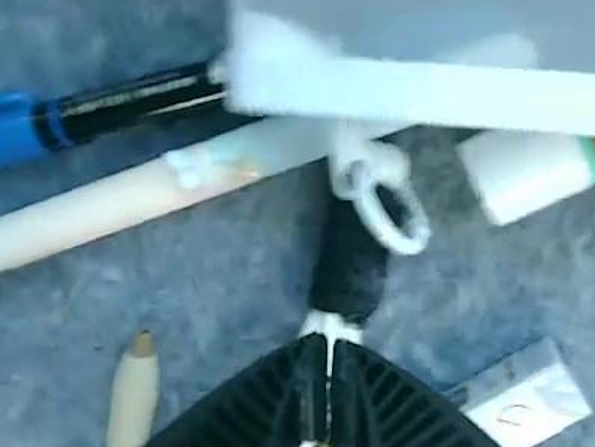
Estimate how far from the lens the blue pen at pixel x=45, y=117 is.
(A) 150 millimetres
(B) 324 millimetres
A
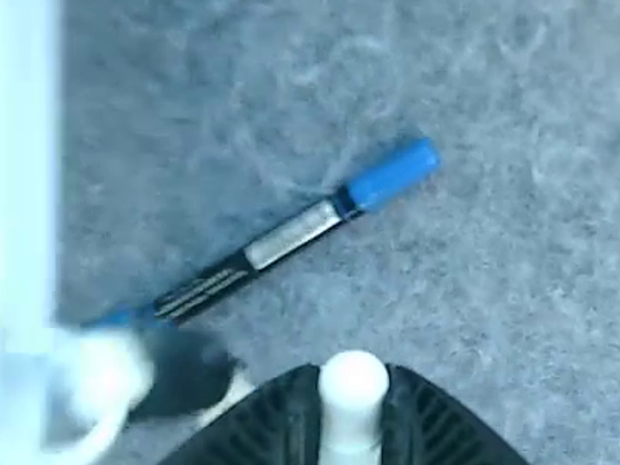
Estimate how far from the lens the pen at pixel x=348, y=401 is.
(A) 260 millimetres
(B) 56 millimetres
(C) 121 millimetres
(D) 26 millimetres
C
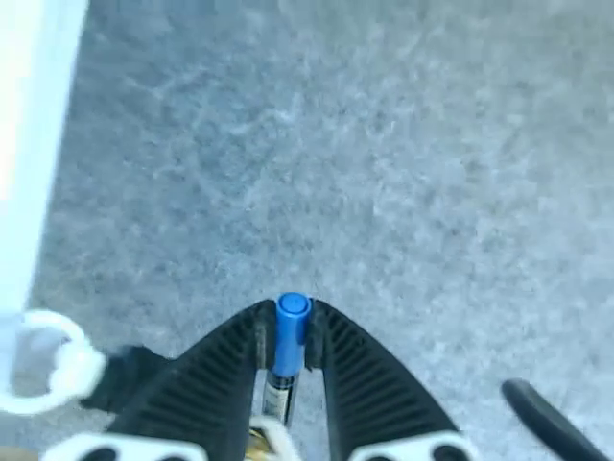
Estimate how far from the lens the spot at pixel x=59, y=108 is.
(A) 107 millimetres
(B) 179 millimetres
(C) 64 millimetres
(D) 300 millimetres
B
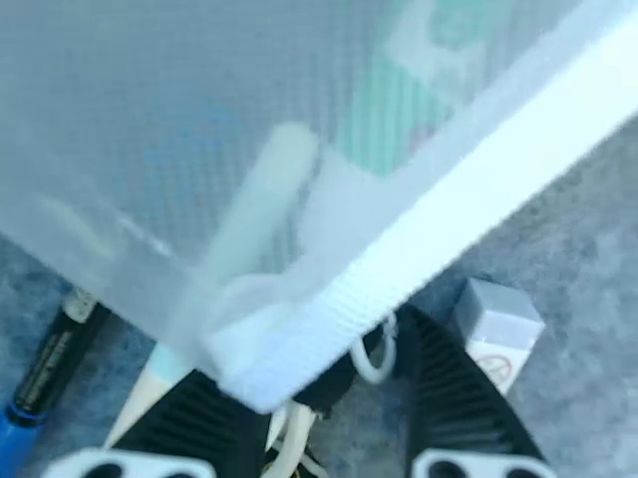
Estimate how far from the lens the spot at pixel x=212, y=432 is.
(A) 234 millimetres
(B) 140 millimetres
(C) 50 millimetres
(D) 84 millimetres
D
